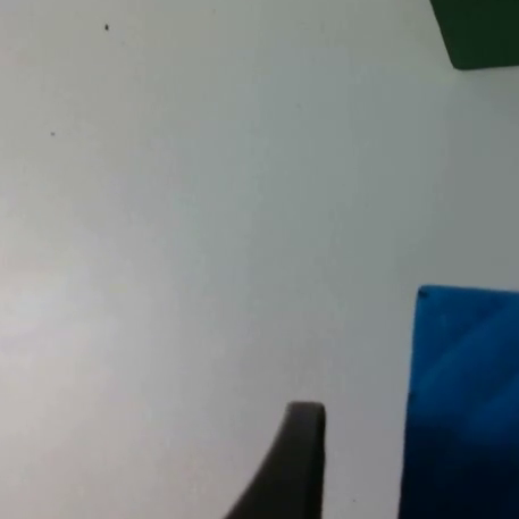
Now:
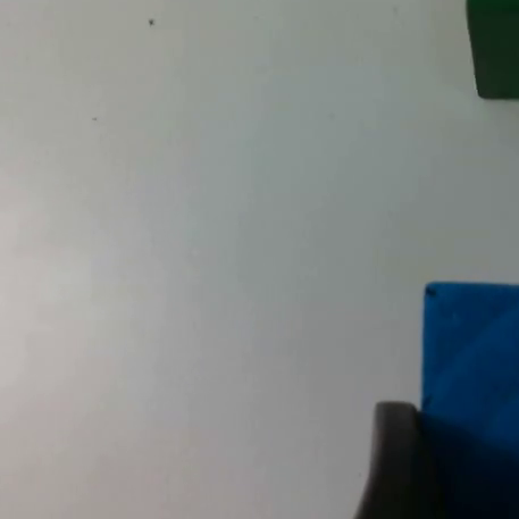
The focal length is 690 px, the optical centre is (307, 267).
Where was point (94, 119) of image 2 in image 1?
[57, 135]
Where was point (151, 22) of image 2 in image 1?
[106, 27]
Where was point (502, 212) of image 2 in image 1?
[490, 193]
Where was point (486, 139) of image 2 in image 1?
[467, 114]
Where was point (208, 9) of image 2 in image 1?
[164, 8]
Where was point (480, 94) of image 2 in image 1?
[455, 66]
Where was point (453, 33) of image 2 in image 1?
[422, 3]
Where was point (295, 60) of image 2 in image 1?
[258, 51]
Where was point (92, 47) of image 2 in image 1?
[50, 60]
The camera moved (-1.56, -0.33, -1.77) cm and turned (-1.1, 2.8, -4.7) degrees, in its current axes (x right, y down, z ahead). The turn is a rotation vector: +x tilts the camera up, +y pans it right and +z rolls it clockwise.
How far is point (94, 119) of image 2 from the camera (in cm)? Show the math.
Same point in image 1: (57, 135)
Lens distortion: small
Corrected for the turn = (57, 135) rotated by (1.1, -2.8, 4.7) degrees = (30, 97)
Parallax in x = 30 - 94 = -64 px
Pixels from centre = 30 - 307 = -277 px
Depth = (focal length × move right - pixels from centre × move ahead) / parallax = (690 × (-1.56) - (-277) × (-1.77)) / (-64) = (-1076.4 - 490.29) / (-64) = -1566.69 / (-64) = 24.5 cm
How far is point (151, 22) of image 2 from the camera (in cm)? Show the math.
Same point in image 1: (106, 27)
Lens distortion: small
Corrected for the turn = (106, 27) rotated by (1.1, -2.8, 4.7) degrees = (89, -9)
Parallax in x = 89 - 151 = -62 px
Pixels from centre = 89 - 307 = -218 px
Depth = (focal length × move right - pixels from centre × move ahead) / parallax = (690 × (-1.56) - (-218) × (-1.77)) / (-62) = (-1076.4 - 385.86) / (-62) = -1462.26 / (-62) = 23.6 cm
